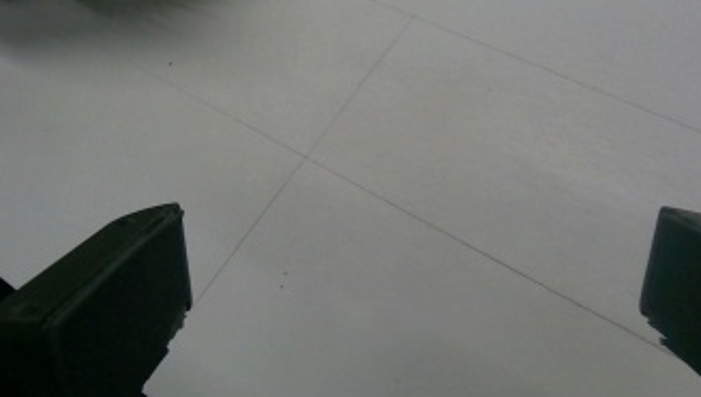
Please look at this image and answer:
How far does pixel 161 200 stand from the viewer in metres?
0.202

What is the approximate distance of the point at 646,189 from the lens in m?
0.180

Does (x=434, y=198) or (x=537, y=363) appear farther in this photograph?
(x=434, y=198)

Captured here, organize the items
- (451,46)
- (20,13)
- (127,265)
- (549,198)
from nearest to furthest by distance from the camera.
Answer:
(127,265) < (549,198) < (451,46) < (20,13)

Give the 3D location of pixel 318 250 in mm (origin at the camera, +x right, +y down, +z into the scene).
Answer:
(-13, 20, 185)

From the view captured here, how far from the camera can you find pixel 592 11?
21.9 centimetres

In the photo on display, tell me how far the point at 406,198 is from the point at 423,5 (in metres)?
0.106

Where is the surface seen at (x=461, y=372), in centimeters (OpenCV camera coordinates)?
(3.9, 6.1, 16.1)

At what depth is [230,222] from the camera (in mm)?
195

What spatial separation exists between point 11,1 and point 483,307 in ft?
0.978

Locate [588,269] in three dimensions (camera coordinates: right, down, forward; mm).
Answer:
(89, 26, 170)

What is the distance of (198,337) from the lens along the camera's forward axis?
0.176 meters

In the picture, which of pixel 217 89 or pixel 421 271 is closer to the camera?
pixel 421 271

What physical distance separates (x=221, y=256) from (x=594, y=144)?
0.525ft

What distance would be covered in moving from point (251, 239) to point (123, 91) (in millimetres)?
107

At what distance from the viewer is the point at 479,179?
0.623 feet

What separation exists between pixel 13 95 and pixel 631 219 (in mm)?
290

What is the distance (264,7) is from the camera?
244 mm

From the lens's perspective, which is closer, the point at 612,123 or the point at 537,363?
the point at 537,363

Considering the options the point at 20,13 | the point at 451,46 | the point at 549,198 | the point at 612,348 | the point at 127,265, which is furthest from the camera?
the point at 20,13

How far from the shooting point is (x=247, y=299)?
0.591 feet

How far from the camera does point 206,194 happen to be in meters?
0.201

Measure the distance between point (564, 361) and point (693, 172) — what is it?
3.74 inches
